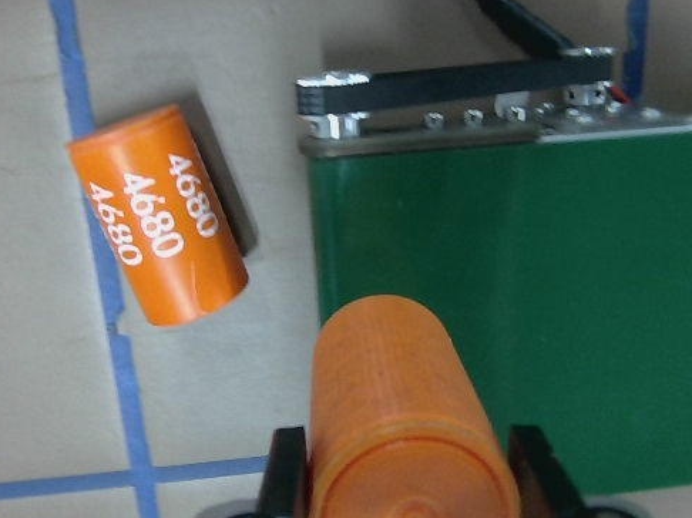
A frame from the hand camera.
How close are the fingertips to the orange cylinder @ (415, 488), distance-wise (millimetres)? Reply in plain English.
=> roughly 27 mm
